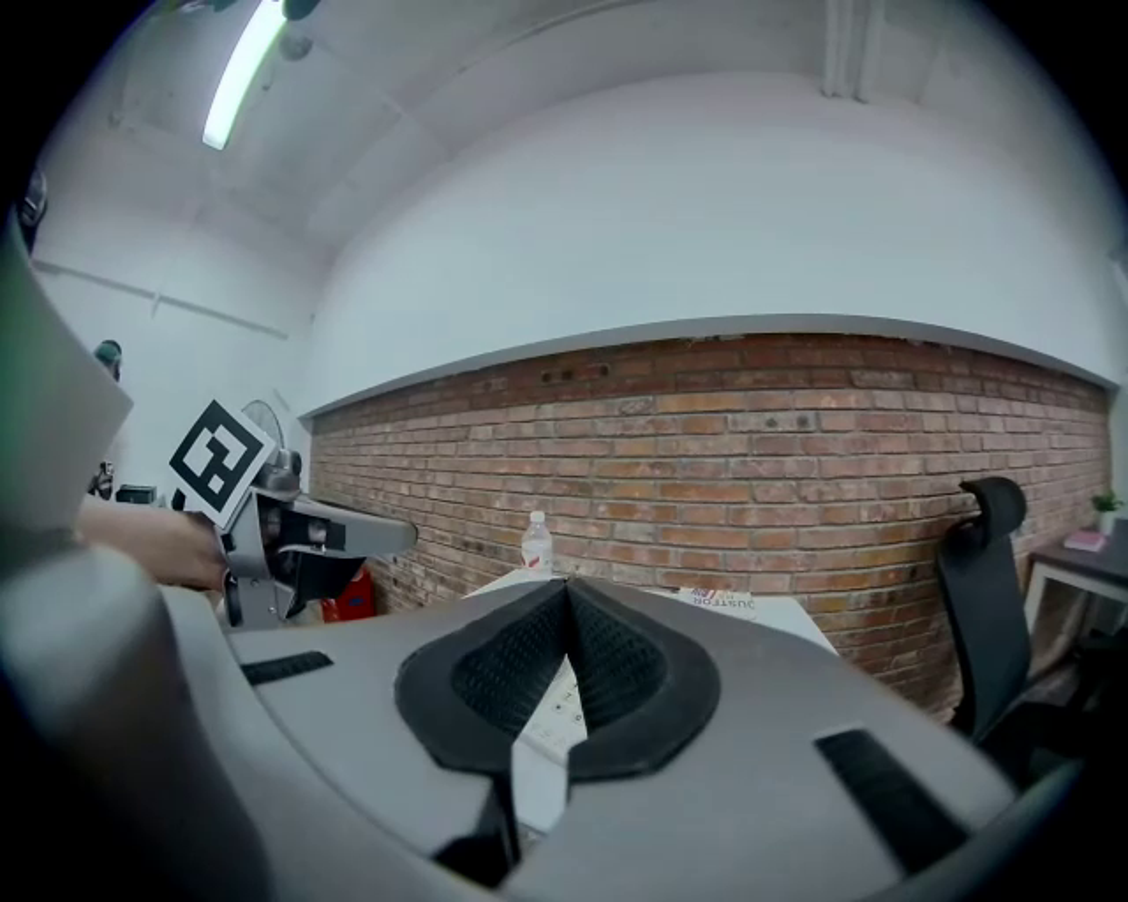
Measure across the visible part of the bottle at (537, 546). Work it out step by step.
Actual span ≈ 13.1 cm
Endpoints: (537, 511), (537, 569)
Span in the image = 569 - 511 = 58 px
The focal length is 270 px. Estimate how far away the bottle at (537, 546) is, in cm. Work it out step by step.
Depth = focal length × actual span / span in the image = 270 × 13.1 / 58 = 61.0 cm
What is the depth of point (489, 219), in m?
0.86
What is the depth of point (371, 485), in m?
1.25
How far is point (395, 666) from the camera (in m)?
0.04
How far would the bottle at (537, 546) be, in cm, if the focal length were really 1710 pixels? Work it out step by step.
Depth = focal length × actual span / span in the image = 1710 × 13.1 / 58 = 386.2 cm
